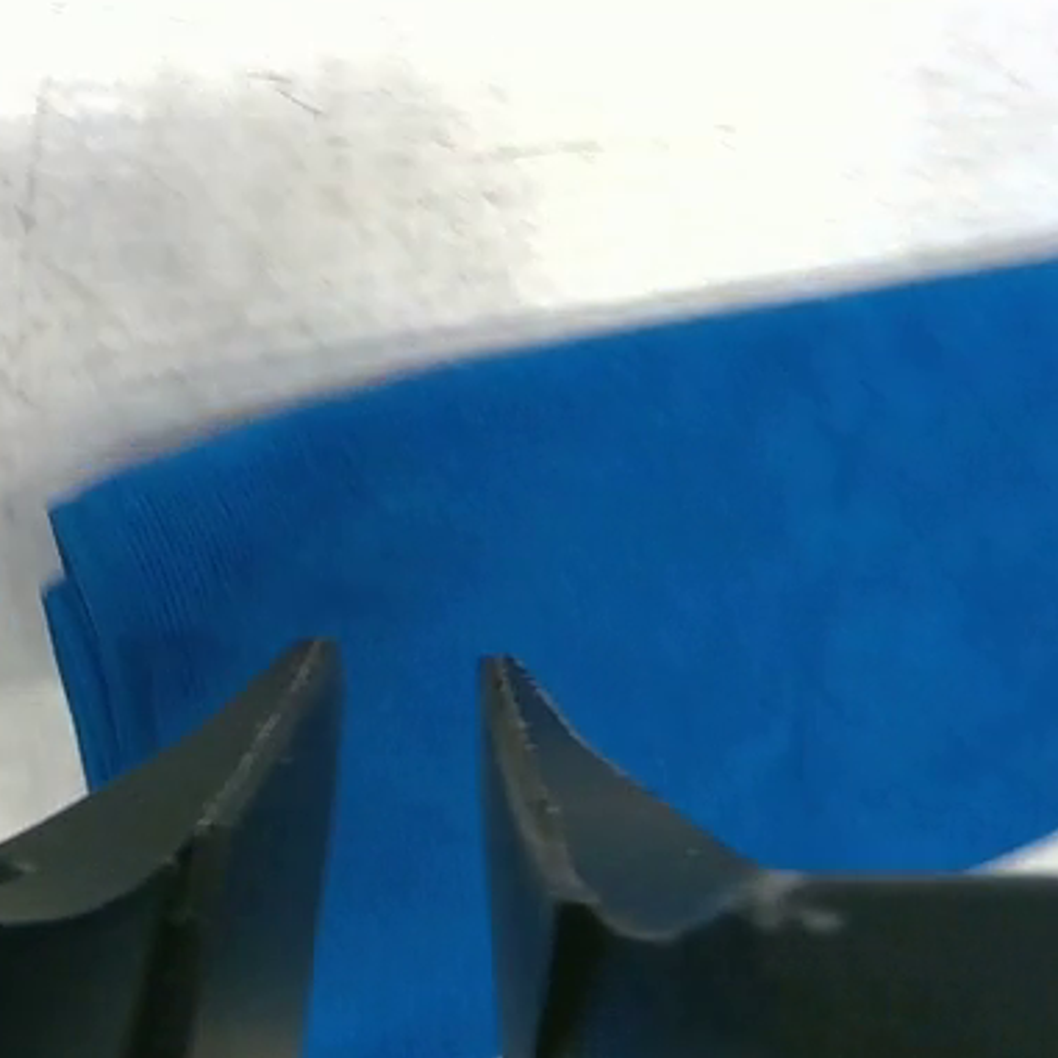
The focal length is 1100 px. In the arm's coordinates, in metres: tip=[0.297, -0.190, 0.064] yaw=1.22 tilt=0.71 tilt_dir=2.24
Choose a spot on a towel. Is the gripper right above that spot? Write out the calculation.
Towel: pixel (809, 509)
Spot straight below the gripper: (318, 586)
Error right in the picture ≈ 0.109 m
Error up in the picture ≈ 0.000 m
Picture right, in the arm's axes = (cos(yaw), sin(yaw)) = (cos(1.22), sin(1.22)) = (0.344, 0.939)
Picture up, in the arm's axes = (-sin(yaw), cos(yaw)) = (-0.939, 0.344)
Move = error right · picture right + error up · picture up = 0.109 · (0.344, 0.939) + 0.000 · (-0.939, 0.344) = (0.037, 0.102) m
New position = tip + move = (0.297, -0.190) + (0.037, 0.102) = (0.334, -0.088) m
Length of the move = √(0.037² + 0.102²) = 0.109 m
Lined up (within 0.02 m)? 0.109 ≥ 0.02, so no
